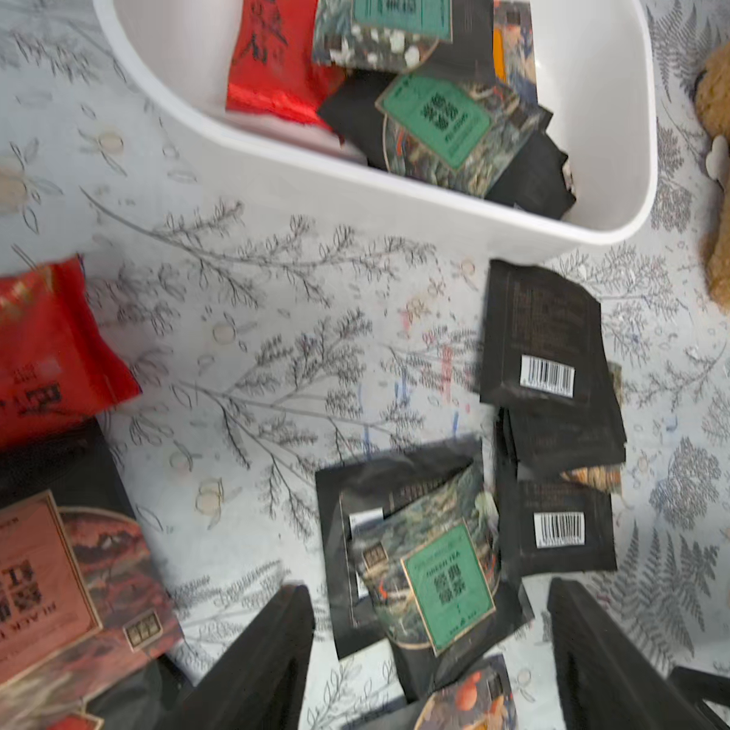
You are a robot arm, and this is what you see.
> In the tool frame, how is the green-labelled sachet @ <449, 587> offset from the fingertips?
right 0.014 m, then down 0.097 m, then forward 0.076 m
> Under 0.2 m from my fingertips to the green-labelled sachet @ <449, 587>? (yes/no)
yes
